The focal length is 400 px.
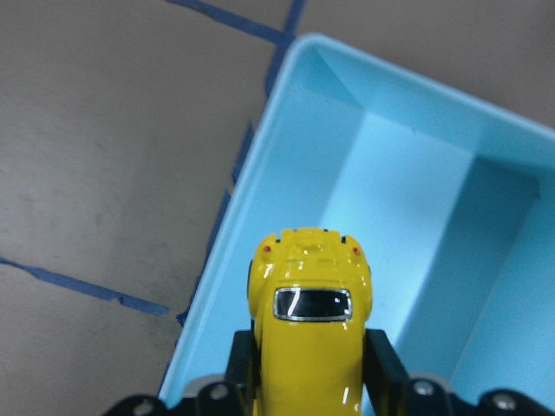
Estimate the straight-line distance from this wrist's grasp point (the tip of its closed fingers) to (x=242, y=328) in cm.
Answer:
15.3

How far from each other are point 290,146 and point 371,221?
80 millimetres

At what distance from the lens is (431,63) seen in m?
0.28

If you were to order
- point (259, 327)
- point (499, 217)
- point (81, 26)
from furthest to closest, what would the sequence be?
point (499, 217), point (81, 26), point (259, 327)

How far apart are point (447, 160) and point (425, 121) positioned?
38mm

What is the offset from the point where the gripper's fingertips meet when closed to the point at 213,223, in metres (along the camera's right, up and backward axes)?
(-0.060, 0.047, -0.125)

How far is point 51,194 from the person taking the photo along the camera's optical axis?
27.5 centimetres

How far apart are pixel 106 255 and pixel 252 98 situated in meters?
0.15

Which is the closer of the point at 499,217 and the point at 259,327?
the point at 259,327

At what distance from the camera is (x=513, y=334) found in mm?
292

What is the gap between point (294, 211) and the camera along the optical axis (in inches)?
11.35

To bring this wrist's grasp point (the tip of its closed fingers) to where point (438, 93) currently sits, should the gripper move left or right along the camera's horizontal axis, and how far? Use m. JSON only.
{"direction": "right", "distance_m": 0.079}

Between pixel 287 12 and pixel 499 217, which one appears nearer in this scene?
pixel 287 12

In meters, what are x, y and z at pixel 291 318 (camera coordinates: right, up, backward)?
(0.003, -0.040, -0.142)

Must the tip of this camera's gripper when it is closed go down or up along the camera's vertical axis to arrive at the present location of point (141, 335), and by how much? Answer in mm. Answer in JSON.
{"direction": "down", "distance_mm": 38}

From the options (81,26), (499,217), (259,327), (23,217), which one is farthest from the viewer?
(499,217)

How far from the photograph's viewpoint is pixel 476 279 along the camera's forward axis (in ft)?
1.00

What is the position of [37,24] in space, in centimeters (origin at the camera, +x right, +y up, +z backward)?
(-15.4, 11.4, -25.0)

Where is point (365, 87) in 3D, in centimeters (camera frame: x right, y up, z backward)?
(5.2, 7.4, -25.2)

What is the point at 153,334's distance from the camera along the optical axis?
300 millimetres

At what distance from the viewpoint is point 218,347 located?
306 millimetres

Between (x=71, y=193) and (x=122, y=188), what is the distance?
0.04 meters

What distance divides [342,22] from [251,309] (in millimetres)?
210

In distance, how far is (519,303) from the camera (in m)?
0.29

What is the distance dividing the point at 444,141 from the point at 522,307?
13.4 centimetres

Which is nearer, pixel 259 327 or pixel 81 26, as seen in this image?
pixel 259 327

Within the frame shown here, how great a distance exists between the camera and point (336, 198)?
288 millimetres
